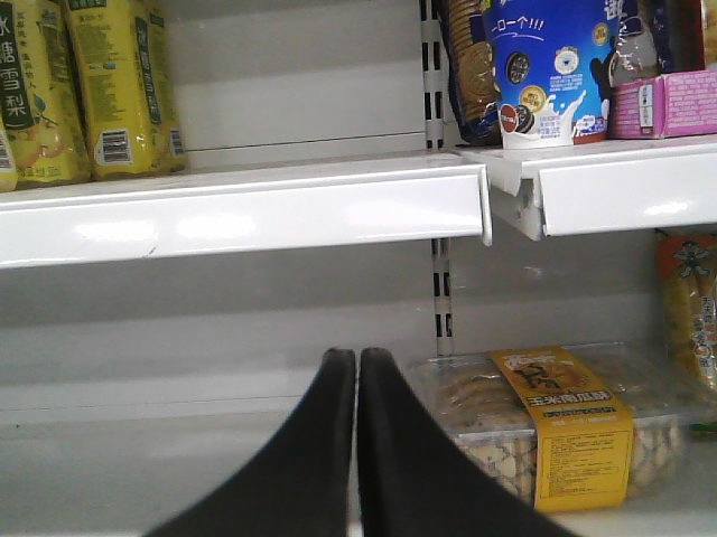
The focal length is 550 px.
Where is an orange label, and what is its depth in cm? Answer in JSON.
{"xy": [564, 422], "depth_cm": 42.8}
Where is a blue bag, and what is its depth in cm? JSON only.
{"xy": [546, 66], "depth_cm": 34.8}
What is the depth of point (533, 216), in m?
0.243
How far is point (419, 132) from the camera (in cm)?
60.3
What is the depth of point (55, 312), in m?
0.676
